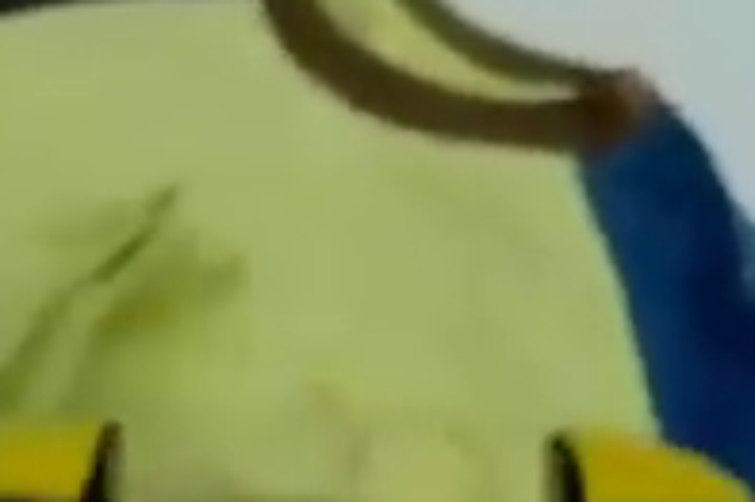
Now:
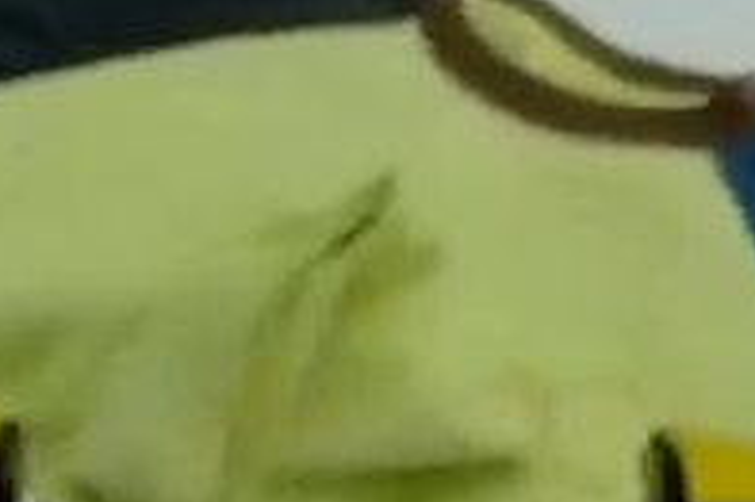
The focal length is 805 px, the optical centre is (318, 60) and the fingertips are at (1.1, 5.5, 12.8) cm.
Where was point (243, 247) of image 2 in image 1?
[33, 252]
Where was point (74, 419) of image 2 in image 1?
out of view
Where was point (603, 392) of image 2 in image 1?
[426, 432]
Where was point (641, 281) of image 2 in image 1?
[479, 304]
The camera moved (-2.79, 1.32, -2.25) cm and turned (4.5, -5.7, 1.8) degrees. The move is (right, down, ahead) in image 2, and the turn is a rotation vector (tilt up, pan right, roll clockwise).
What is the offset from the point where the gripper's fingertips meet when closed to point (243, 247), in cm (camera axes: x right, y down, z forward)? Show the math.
In image 1: (33, 252)
Lens distortion: too large to triangulate
Depth ~ 21.9 cm
Right of the camera = (x - centre x) * depth / focal length = (243 - 318) * 21.9 / 805 = -2.0 cm
Down from the camera = (y - centre y) * depth / focal length = (247 - 60) * 21.9 / 805 = 5.1 cm
From the fingertips = (right, down, depth) - fingertips = (-2.0, 5.1, 21.9) - (1.1, 5.5, 12.8) = (-3.1, -0.4, 9.1) cm
Between the fingers? no
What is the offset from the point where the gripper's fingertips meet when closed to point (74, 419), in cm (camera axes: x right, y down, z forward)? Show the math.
In image 1: out of view, so can't triangulate
Depth ~ 18.1 cm
Right of the camera ~ -6.1 cm
Down from the camera ~ 9.0 cm
From the fingertips = (right, down, depth) - fingertips = (-6.1, 9.0, 18.1) - (1.1, 5.5, 12.8) = (-7.2, 3.5, 5.3) cm
Between the fingers? no
